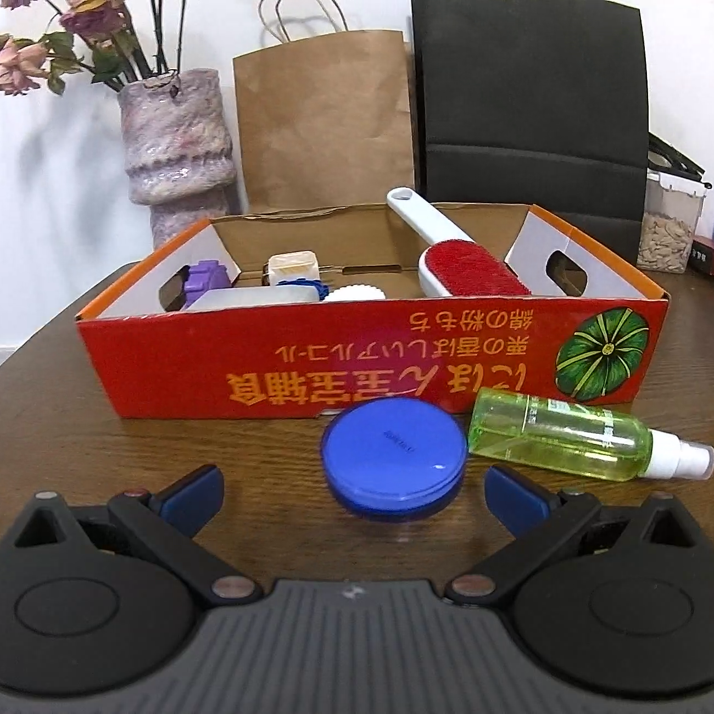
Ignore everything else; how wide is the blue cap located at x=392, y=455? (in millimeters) 65 millimeters.
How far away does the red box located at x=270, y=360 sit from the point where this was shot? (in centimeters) 19.8 centimeters.
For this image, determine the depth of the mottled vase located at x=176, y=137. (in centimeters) 35.7 centimeters.
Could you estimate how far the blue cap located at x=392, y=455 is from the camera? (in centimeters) 17.6 centimeters.
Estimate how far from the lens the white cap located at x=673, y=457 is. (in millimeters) 144 millimeters.
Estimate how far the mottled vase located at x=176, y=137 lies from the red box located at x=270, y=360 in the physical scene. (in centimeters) 32.6 centimeters.
